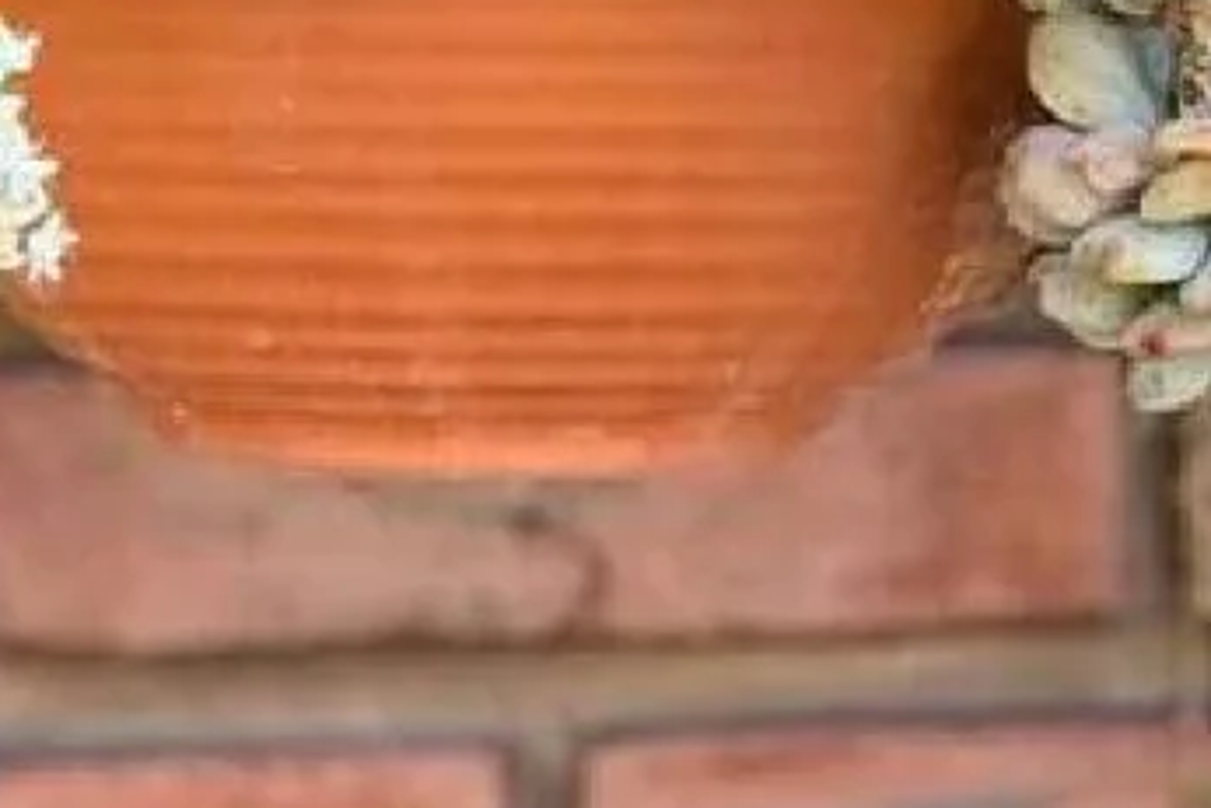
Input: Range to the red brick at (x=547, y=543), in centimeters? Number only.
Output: 141.4
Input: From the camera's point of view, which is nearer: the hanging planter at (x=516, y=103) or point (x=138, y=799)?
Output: hanging planter at (x=516, y=103)
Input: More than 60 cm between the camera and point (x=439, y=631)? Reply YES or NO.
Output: YES
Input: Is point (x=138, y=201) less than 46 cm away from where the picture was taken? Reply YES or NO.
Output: NO
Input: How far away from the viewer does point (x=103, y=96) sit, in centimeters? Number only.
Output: 107.0
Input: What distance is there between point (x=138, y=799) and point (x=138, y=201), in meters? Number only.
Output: 0.360
